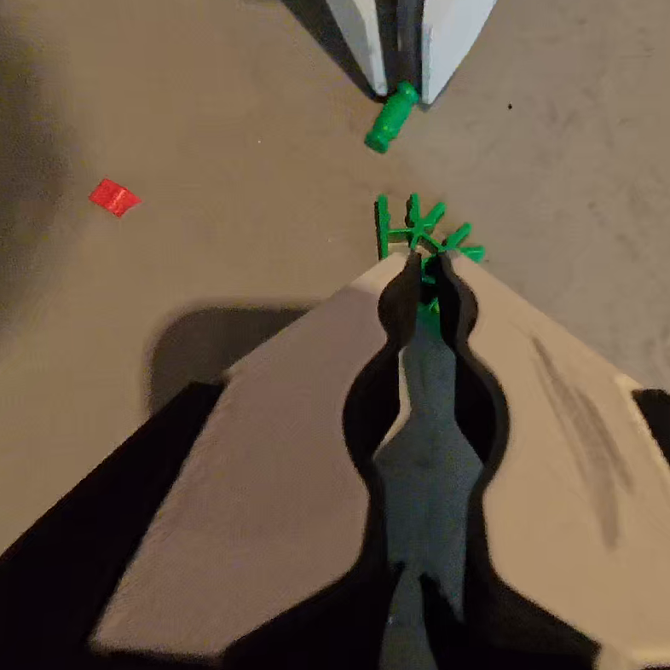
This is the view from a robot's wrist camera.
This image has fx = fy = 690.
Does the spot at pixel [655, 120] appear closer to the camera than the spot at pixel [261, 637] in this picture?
no
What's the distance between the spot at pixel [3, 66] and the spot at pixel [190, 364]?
roughly 0.089 m
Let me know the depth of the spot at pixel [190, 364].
The camera is 0.159 m from the spot at pixel [190, 364].
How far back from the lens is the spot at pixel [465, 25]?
About 0.146 m from the camera.
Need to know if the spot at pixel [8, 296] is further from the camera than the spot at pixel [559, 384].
yes
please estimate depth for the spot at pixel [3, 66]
I'd estimate 0.180 m.
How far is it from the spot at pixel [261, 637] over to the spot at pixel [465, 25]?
About 0.129 m, straight-line.
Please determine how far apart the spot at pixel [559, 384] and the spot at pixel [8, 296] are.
About 0.127 m.
